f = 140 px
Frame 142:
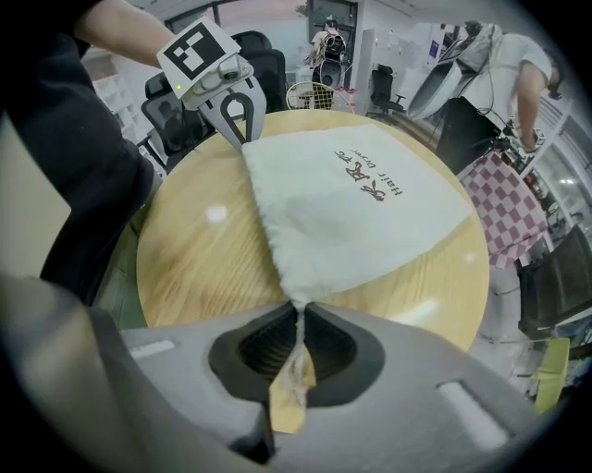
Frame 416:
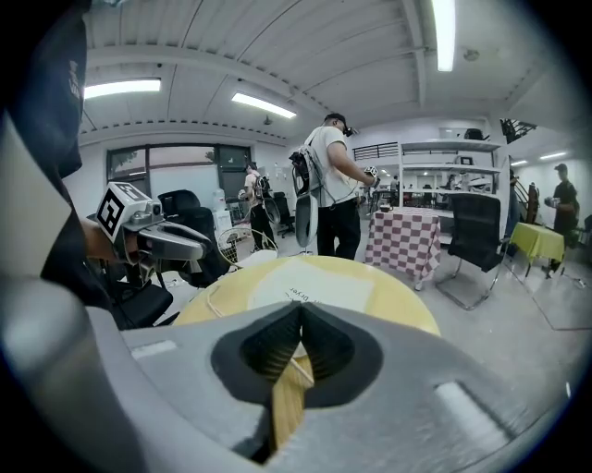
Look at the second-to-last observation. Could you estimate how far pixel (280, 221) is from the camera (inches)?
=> 5.5
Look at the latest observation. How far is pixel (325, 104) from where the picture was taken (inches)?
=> 99.6
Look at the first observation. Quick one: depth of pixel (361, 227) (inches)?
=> 5.3
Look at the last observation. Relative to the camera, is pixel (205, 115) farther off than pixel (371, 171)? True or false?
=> True.
